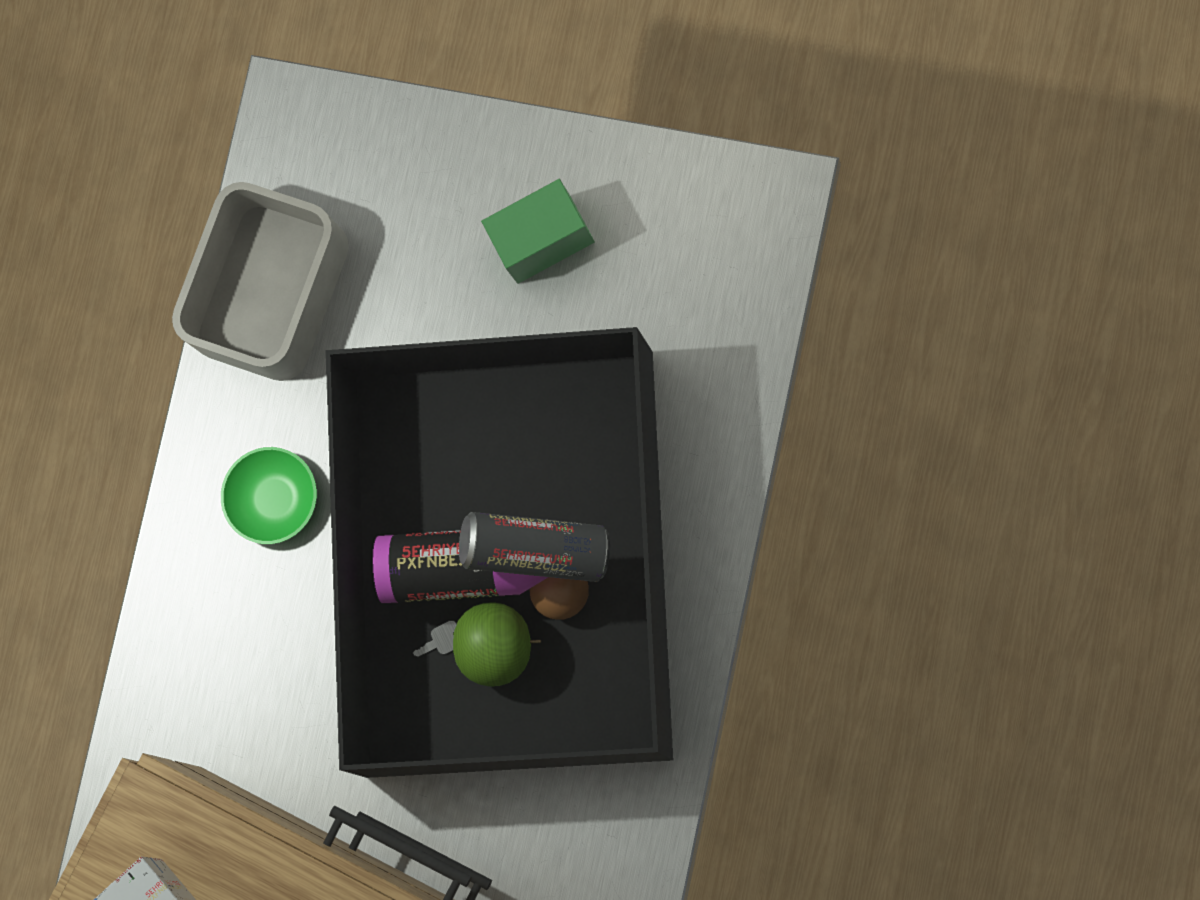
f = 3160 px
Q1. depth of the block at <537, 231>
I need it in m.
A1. 3.05 m

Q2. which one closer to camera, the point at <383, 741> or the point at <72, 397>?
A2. The point at <383, 741>

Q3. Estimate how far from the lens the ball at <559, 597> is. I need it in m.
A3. 3.00 m

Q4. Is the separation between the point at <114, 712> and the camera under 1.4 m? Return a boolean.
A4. False

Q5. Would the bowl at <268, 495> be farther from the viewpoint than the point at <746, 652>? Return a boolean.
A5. False

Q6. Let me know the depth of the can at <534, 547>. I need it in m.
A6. 2.91 m

